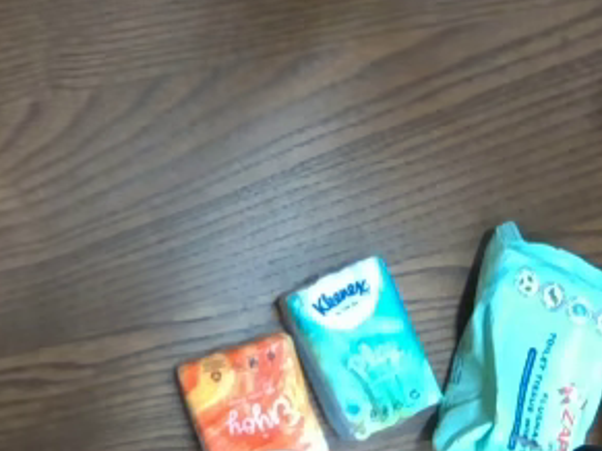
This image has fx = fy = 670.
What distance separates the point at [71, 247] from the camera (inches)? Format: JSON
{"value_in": 12.5}
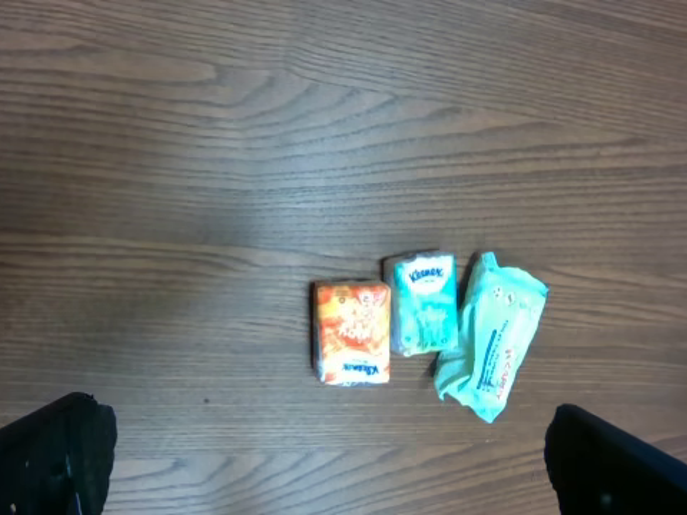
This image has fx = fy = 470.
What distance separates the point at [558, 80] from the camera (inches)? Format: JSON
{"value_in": 15.2}
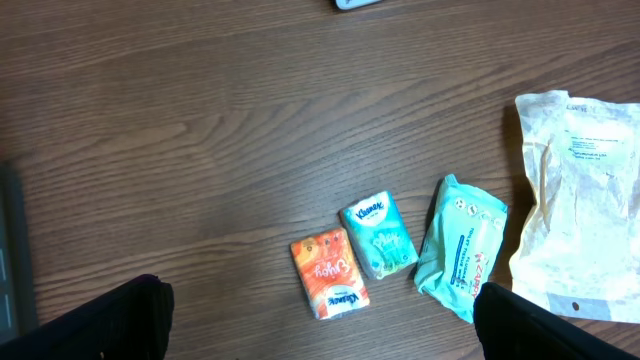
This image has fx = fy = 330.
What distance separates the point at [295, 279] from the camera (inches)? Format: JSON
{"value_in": 12.5}
